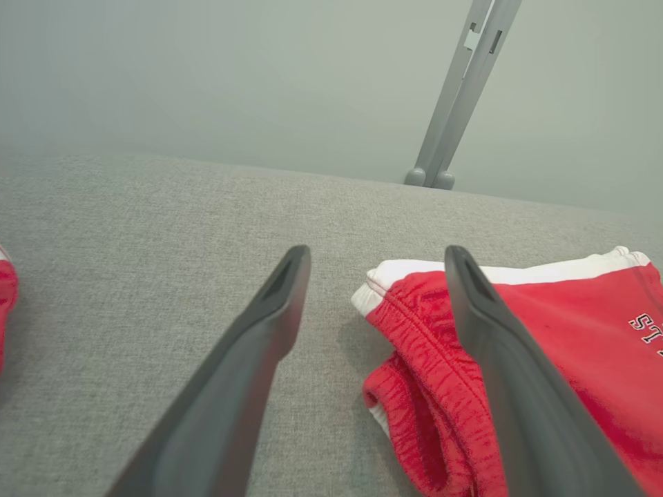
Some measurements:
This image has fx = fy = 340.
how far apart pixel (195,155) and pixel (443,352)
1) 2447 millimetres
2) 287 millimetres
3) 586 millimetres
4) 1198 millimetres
3) 586 millimetres
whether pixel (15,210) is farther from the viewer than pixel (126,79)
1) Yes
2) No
2) No
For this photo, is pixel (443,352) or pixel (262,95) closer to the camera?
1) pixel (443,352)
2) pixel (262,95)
1) pixel (443,352)
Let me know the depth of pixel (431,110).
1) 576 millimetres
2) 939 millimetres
1) 576 millimetres
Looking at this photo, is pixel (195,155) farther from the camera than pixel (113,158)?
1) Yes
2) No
1) Yes
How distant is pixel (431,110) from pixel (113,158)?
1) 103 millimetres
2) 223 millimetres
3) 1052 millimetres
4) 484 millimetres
4) 484 millimetres
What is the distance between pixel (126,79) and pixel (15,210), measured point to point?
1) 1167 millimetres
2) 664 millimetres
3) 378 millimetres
3) 378 millimetres
